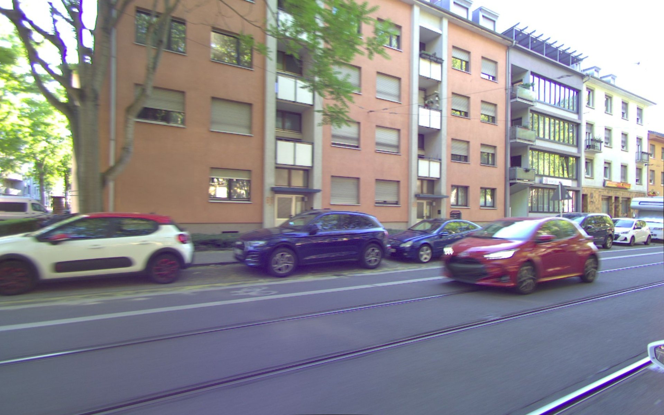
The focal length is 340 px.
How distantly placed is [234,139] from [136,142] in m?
3.74

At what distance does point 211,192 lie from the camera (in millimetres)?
14950

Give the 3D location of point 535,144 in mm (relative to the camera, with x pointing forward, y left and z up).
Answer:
(26606, -15706, 4889)

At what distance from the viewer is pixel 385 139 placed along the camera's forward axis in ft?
63.5

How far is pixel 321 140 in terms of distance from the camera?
17089mm

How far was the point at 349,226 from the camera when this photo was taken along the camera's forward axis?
964cm

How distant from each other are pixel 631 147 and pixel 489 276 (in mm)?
41356

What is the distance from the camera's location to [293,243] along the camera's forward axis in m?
8.65

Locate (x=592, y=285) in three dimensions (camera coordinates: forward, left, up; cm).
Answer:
(719, -546, -153)

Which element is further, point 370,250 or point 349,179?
point 349,179

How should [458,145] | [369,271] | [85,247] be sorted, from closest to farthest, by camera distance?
[85,247] < [369,271] < [458,145]

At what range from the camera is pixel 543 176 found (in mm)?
27075

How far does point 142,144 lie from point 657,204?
29678 millimetres

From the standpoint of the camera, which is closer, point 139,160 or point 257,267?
point 257,267

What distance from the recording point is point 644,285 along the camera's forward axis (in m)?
7.18

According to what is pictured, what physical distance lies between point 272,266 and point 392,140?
526 inches

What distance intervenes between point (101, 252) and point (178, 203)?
723 centimetres

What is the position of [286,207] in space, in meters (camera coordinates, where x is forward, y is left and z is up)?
(16.52, 2.34, 0.11)

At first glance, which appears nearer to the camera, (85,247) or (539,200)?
(85,247)

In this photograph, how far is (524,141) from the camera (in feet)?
83.1

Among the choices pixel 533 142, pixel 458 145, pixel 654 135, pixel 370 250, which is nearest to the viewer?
pixel 370 250

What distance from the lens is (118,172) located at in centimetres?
1272

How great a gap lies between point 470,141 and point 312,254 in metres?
17.8
